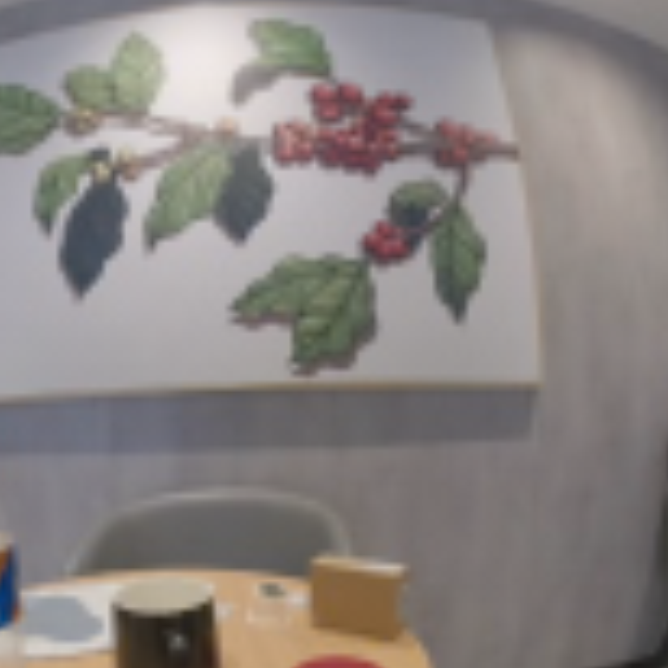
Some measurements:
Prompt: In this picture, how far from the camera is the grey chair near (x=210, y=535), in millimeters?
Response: The grey chair near (x=210, y=535) sits about 1307 millimeters away.

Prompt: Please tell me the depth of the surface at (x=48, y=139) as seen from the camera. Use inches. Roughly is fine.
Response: It's roughly 57 inches from the lens.

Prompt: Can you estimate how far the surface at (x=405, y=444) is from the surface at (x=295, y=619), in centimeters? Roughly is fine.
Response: roughly 98 centimeters

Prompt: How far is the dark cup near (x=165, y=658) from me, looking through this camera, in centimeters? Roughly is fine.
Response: Around 37 centimeters.

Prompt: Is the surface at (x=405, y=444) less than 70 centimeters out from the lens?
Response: No

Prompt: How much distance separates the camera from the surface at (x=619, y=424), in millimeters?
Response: Close to 1622 millimeters.

